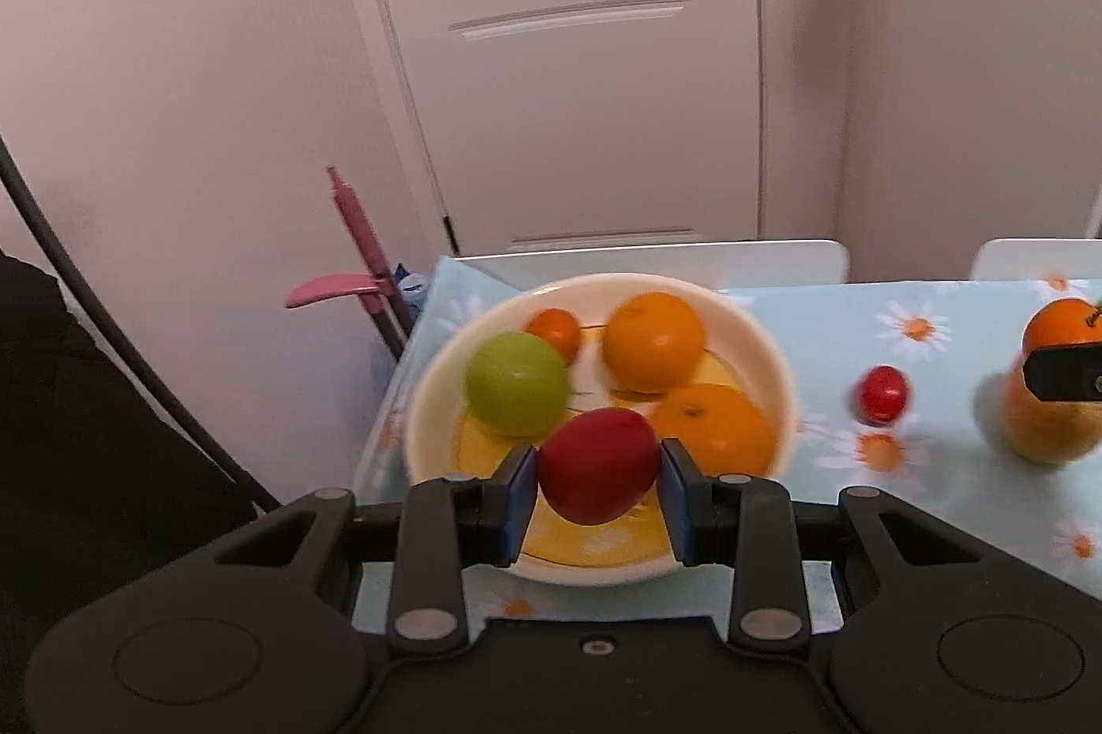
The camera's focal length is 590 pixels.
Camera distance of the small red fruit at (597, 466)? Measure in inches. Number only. 5.6
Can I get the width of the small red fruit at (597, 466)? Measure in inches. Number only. 1.3
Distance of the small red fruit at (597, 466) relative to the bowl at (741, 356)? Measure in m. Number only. 0.202
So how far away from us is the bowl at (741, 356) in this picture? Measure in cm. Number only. 32.7
